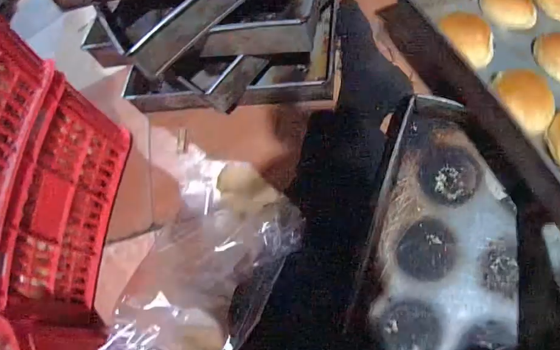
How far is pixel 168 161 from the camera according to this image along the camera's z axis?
665mm

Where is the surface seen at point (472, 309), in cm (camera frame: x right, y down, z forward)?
(24.8, 18.9, 44.2)

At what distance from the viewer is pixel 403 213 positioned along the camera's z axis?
50.7cm

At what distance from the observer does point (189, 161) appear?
2.135ft

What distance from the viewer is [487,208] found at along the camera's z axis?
476 millimetres

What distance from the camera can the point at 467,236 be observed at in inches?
18.64

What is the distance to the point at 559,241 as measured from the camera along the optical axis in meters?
0.431

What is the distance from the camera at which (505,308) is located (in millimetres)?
428

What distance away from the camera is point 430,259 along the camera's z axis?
0.482 m

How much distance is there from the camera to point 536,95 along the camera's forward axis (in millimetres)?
397
